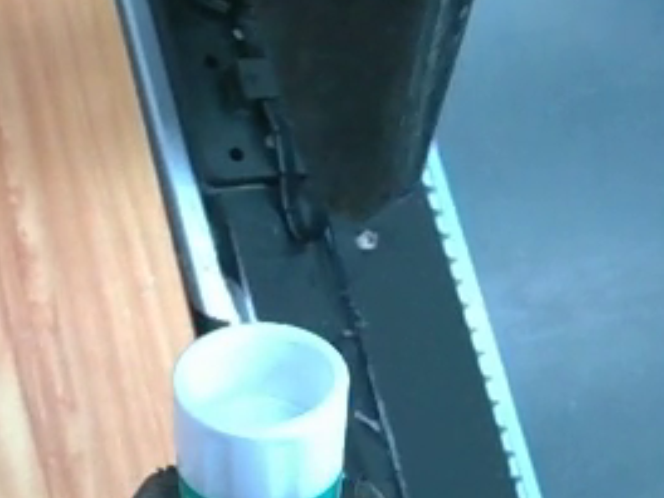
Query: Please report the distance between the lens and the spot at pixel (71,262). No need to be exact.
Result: 395 millimetres
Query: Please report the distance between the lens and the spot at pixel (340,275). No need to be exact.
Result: 446 millimetres
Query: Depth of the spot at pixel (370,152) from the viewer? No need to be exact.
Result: 133 millimetres
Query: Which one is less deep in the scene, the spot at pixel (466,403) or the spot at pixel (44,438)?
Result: The spot at pixel (44,438)
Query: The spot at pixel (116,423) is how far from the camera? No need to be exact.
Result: 382 millimetres
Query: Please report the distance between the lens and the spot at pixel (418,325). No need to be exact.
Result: 455 millimetres
